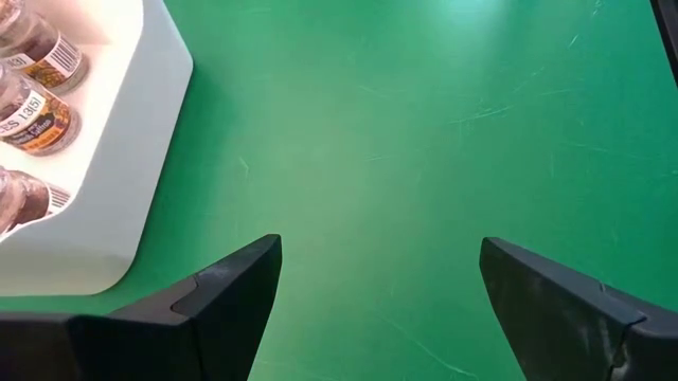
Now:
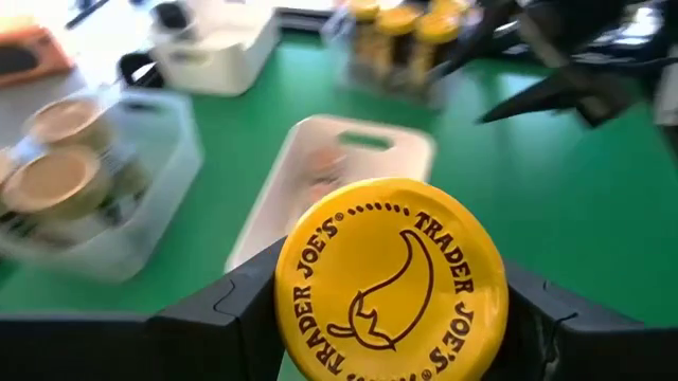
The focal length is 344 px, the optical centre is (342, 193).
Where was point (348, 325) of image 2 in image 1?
moved
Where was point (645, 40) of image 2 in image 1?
out of view
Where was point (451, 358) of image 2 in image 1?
moved
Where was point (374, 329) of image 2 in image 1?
out of view
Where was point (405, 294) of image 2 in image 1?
moved
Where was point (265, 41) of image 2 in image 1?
out of view
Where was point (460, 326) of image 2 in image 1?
moved
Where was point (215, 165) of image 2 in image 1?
out of view
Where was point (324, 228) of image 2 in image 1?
moved
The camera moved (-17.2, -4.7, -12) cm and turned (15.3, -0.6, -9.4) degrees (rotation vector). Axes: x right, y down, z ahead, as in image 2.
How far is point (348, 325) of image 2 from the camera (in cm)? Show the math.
In image 1: it moved, so can't triangulate
Estimated depth ≈ 7.1 cm
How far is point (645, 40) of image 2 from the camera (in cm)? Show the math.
In image 1: out of view, so can't triangulate
Estimated depth ≈ 49.4 cm
